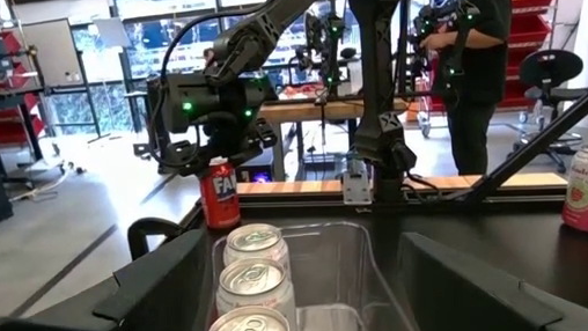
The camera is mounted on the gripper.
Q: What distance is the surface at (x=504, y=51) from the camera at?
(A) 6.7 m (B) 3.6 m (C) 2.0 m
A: (C)
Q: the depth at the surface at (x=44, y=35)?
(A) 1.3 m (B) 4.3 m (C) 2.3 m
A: (B)
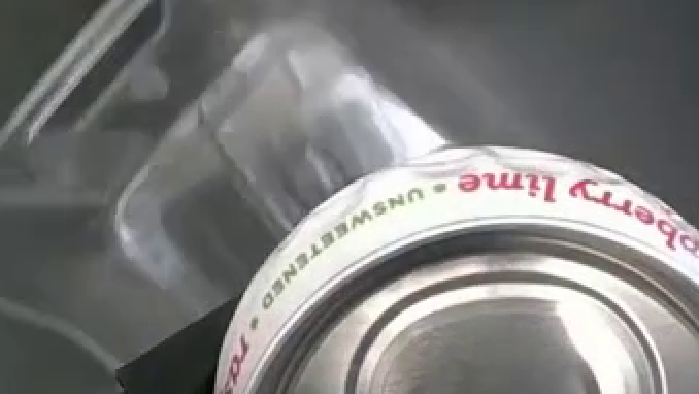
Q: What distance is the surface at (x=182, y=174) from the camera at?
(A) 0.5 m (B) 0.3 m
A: (B)
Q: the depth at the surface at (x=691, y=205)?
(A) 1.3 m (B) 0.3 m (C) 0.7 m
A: (B)
